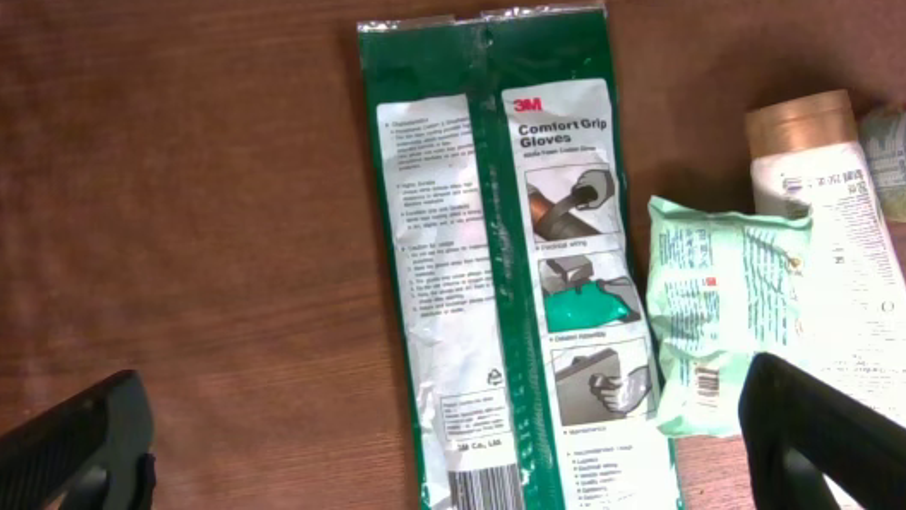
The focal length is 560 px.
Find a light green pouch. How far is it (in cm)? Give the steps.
Pixel: (727, 262)
Edge pixels: (725, 435), (730, 212)
Size in the image = √((730 − 725)² + (435 − 212)²) = 223 px
Physical size ≈ 11.4 cm
Distance from the camera = focal length × physical size / size in the image = 560 × 11.4 / 223 = 28.6 cm
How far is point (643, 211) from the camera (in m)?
0.318
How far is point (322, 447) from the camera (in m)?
0.300
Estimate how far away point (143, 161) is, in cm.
31.4
